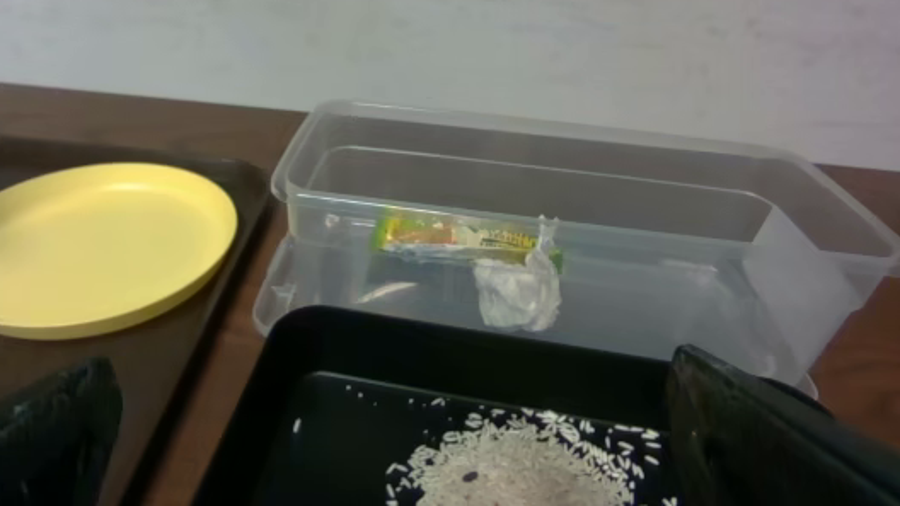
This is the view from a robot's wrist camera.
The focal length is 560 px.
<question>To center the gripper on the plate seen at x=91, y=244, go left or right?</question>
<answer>Left.</answer>
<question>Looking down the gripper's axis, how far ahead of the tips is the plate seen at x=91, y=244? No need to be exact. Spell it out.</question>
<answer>Twenty-six centimetres.</answer>
